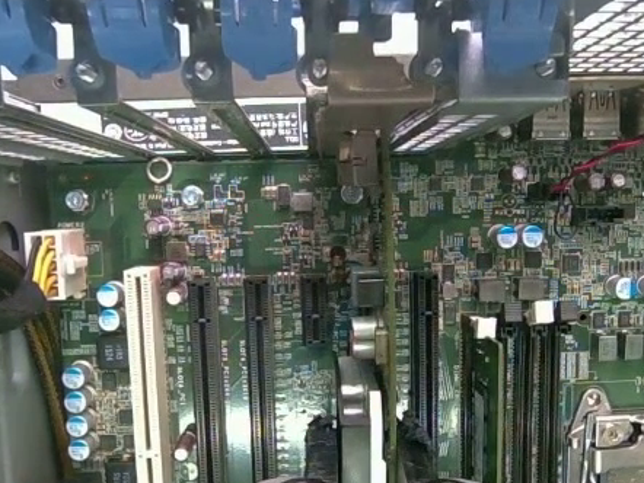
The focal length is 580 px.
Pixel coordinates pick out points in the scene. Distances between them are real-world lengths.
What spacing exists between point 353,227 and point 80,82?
0.410 feet

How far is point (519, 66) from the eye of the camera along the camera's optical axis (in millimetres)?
99

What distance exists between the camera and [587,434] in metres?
0.215

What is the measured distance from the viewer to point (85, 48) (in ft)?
0.331

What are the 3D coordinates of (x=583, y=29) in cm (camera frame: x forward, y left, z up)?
(13.1, -6.0, 4.8)

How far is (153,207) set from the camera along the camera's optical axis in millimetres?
211

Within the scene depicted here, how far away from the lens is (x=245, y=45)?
0.092 metres

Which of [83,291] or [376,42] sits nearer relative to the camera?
[376,42]

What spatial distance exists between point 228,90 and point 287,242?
112mm

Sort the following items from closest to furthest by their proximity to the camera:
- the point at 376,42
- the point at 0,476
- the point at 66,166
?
the point at 376,42 → the point at 0,476 → the point at 66,166

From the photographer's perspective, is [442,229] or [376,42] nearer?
[376,42]

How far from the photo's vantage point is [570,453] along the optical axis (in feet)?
0.712

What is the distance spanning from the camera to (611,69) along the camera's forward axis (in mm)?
171

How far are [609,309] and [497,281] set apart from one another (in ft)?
0.154

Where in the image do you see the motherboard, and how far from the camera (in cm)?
[628, 246], 21.5 cm

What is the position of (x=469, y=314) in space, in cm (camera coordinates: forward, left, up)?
(21.5, -5.6, -2.8)

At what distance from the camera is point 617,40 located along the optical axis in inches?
5.47

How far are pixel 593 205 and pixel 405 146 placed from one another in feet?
0.277
